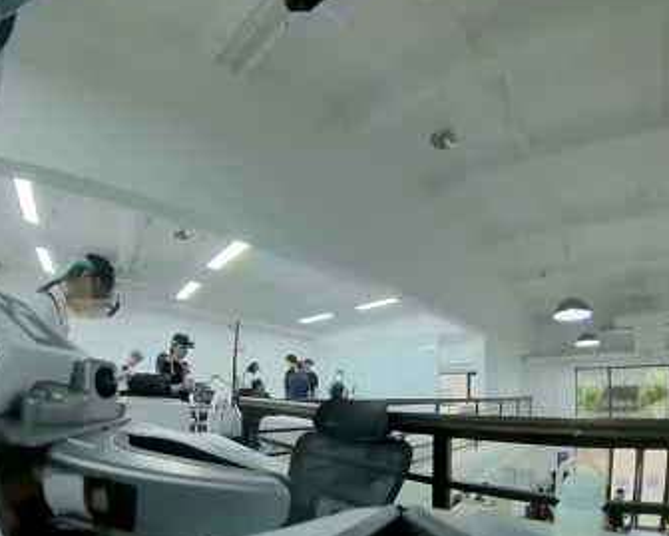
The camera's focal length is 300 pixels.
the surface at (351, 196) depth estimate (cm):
294.1
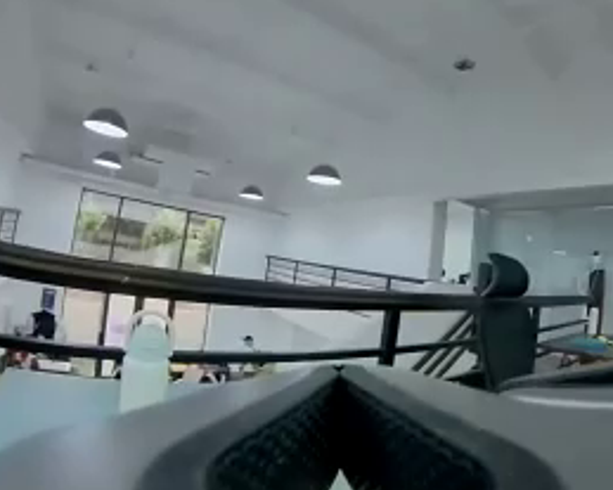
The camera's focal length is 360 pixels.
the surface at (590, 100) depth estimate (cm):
299.2
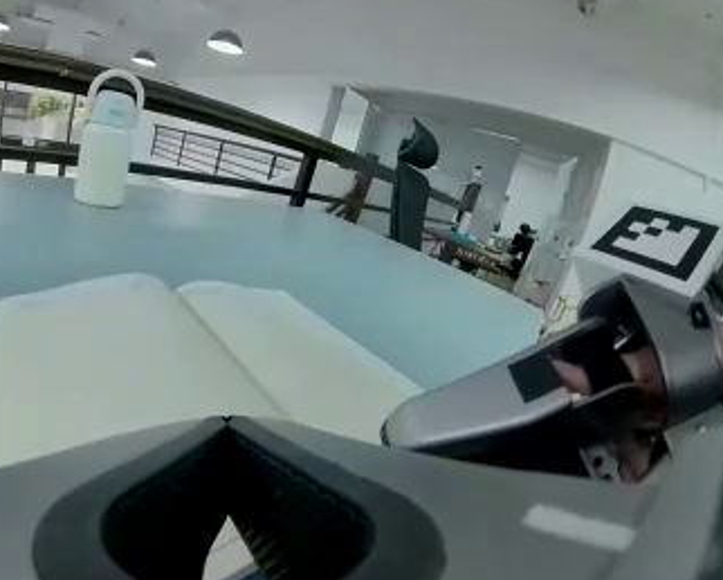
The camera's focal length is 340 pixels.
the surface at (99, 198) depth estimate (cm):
39.2
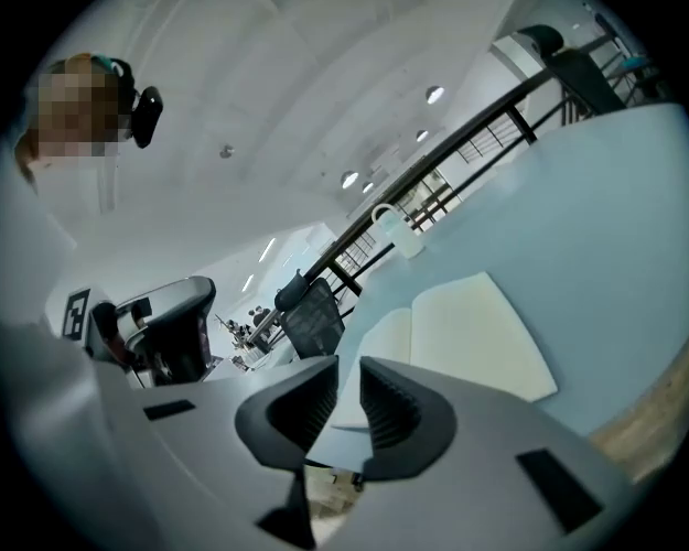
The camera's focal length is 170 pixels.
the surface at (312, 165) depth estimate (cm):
417.9
